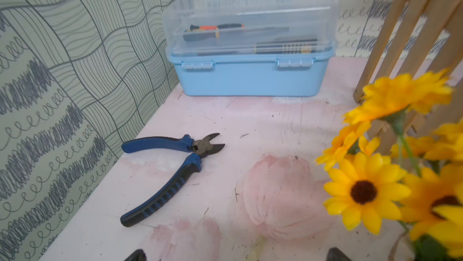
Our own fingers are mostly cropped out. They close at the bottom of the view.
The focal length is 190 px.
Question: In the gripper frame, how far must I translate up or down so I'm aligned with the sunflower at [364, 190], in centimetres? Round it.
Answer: Up: 3cm

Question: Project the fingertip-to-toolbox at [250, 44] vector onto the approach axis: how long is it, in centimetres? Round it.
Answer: Approx. 26cm

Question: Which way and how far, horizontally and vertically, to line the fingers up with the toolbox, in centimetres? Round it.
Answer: Right: 2cm, then up: 10cm

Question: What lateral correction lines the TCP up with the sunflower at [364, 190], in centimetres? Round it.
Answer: Right: 6cm

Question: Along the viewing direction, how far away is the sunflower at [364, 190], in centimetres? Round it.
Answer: Approx. 9cm

